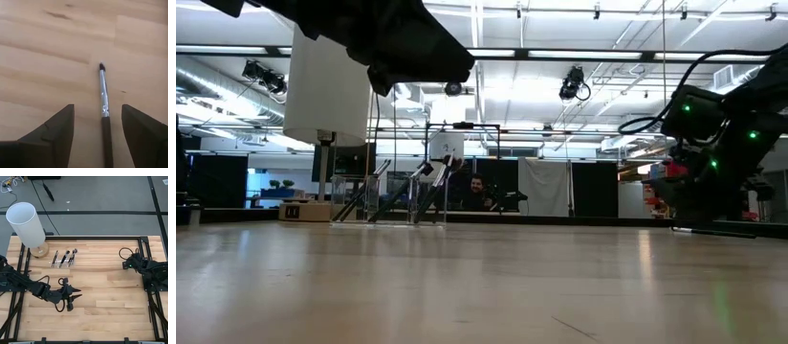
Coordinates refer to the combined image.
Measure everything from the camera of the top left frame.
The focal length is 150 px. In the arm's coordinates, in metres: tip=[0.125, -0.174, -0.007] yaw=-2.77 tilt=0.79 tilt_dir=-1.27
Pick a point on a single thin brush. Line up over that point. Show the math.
Single thin brush: at (102, 105)
Going straight down, the gripper lands at: (96, 117)
Error right in the image: about 0.006 m
Error up in the image: about 0.010 m
Image right, in the arm's axes = (cos(yaw), sin(yaw)) = (cos(-2.77), sin(-2.77)) = (-0.932, -0.363)
Image up, in the arm's axes = (-sin(yaw), cos(yaw)) = (0.363, -0.932)
Move = error right * image right + error up * image up = 0.006 * (-0.932, -0.363) + 0.010 * (0.363, -0.932) = (-0.002, -0.011) m
Target = tip + move = (0.125, -0.174) + (-0.002, -0.011) = (0.123, -0.185) m
Distance to move = sqrt((-0.002)^2 + (-0.011)^2) = 0.011 m
Lined up already (within 0.02 m)? 0.011 < 0.02, so yes
